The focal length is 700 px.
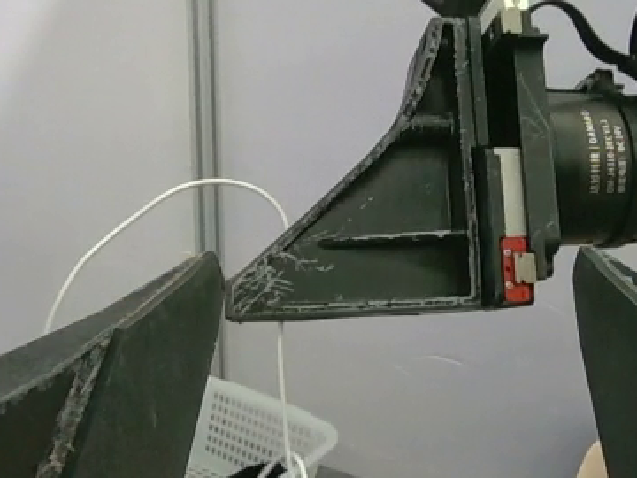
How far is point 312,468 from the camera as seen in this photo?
0.793m

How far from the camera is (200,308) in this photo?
0.135 m

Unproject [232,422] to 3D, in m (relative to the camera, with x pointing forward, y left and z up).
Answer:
(0.929, 0.107, -0.233)

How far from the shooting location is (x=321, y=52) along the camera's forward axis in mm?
858

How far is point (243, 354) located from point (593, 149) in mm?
864

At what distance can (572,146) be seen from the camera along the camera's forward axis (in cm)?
22.3

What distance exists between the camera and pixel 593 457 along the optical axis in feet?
2.326

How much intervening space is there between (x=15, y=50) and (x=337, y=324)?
501mm

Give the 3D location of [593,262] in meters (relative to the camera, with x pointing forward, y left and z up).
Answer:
(0.130, -0.053, -0.005)

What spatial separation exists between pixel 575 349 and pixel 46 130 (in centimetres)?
63.4

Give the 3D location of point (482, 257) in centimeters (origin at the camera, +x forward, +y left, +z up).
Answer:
(21.8, -5.2, -0.6)

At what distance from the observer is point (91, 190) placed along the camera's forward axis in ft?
2.761

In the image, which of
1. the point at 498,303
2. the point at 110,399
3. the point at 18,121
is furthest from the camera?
the point at 18,121

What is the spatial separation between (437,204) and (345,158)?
64.7cm

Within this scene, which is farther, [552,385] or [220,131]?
[220,131]

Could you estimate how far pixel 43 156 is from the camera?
30.80 inches

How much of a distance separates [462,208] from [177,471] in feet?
0.431

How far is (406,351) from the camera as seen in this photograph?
35.17 inches

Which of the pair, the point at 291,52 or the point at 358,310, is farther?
the point at 291,52

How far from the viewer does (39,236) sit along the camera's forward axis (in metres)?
0.797

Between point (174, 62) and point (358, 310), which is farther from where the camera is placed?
point (174, 62)

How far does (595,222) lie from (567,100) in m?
0.044

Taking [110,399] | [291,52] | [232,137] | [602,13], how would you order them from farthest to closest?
[232,137]
[291,52]
[602,13]
[110,399]
